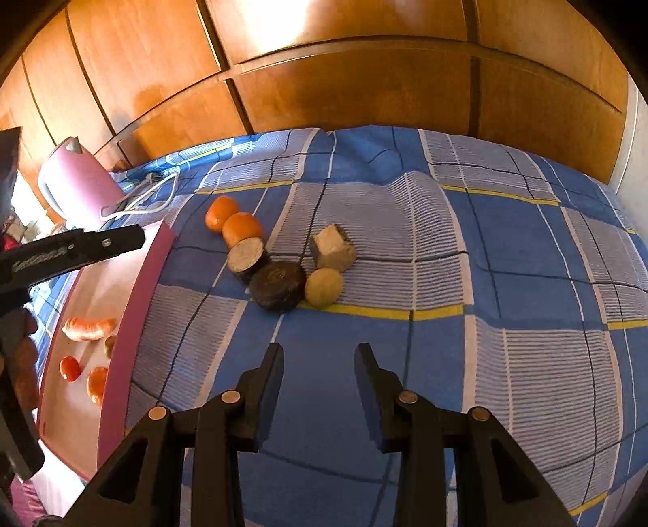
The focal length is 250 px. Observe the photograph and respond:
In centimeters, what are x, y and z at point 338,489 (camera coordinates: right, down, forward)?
(1.1, 11.7, 10.4)

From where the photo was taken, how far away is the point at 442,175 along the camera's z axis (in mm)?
244

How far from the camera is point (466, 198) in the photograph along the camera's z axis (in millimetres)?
219

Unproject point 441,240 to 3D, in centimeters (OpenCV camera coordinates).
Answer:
(9.9, -3.3, 18.1)

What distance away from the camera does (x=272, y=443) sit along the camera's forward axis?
128 millimetres

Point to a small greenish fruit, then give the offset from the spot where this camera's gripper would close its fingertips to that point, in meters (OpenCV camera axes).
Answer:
[109, 345], offset (-0.196, 0.022, 0.036)

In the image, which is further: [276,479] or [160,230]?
[160,230]

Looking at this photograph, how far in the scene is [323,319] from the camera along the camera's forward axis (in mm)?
177

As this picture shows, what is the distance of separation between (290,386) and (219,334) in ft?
0.244

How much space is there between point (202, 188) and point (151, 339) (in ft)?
0.804

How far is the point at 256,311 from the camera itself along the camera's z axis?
193 mm

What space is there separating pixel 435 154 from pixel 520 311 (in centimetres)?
22.1

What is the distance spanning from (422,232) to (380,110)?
25.8cm

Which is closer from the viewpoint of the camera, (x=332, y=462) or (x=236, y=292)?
(x=332, y=462)

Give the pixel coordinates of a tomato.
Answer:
(69,368)

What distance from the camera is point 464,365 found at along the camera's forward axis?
123 millimetres

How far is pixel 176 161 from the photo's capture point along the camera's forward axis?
440mm

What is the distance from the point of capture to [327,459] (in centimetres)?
11.7

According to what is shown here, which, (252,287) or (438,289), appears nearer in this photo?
(438,289)
